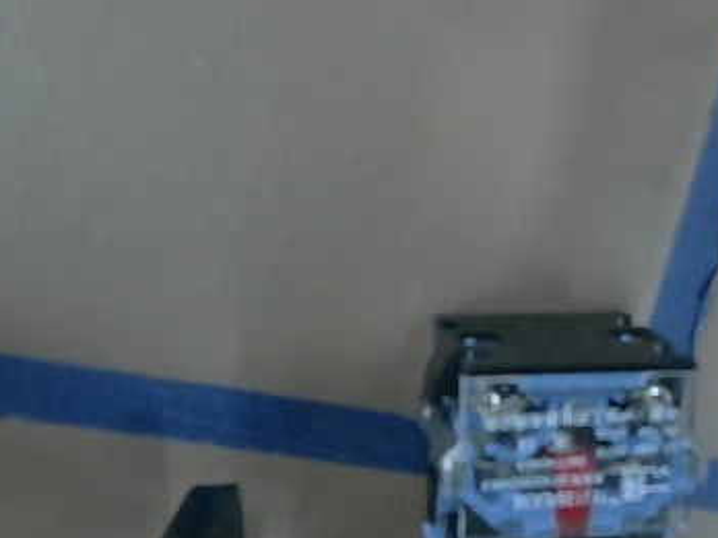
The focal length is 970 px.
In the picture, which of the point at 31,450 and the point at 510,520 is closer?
the point at 510,520

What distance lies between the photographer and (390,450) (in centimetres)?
15.8

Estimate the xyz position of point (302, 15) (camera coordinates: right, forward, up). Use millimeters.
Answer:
(-8, 140, 36)

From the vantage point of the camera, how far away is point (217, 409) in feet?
0.505

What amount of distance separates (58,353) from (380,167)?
2.19 inches

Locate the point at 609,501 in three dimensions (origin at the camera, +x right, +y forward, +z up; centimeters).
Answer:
(3.4, 13.0, -3.2)

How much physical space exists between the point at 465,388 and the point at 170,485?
2.19 inches

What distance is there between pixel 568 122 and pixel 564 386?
4.3 cm

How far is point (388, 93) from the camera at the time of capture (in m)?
0.144

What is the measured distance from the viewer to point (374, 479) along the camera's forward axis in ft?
0.525

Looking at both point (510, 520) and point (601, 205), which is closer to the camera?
point (510, 520)

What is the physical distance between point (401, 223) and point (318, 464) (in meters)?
0.042

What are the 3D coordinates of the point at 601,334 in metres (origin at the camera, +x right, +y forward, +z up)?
(0.037, 0.143, -0.010)

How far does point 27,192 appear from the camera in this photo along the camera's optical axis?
0.144 meters

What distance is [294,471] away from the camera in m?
0.158

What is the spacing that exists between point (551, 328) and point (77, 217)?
0.236 ft

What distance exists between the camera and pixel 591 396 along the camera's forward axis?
0.420 ft

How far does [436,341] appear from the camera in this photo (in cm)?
14.9

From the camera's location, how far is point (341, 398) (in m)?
0.155

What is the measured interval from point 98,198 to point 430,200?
0.159ft
